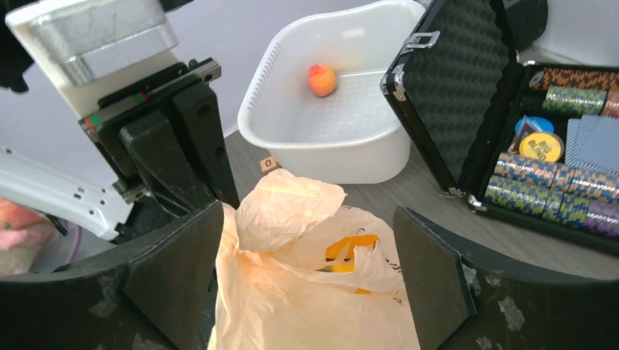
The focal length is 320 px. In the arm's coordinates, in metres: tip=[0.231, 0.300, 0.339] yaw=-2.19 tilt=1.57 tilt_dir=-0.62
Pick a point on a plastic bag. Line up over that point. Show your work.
Plastic bag: pixel (312, 293)
Where the gripper would land: (311, 222)
Error right in the image ≈ -0.019 m
Error up in the image ≈ -0.013 m
Image right, in the arm's axes = (cos(yaw), sin(yaw)) = (cos(-2.19), sin(-2.19)) = (-0.580, -0.814)
Image up, in the arm's axes = (-sin(yaw), cos(yaw)) = (0.814, -0.580)
Move = error right * image right + error up * image up = -0.019 * (-0.580, -0.814) + (-0.013) * (0.814, -0.580) = (0.000, 0.023) m
New position = tip + move = (0.231, 0.300) + (0.000, 0.023) = (0.231, 0.323) m
Distance to move = sqrt(0.000^2 + 0.023^2) = 0.023 m
Lined up before the move (within 0.02 m)? 0.023 >= 0.02, so no
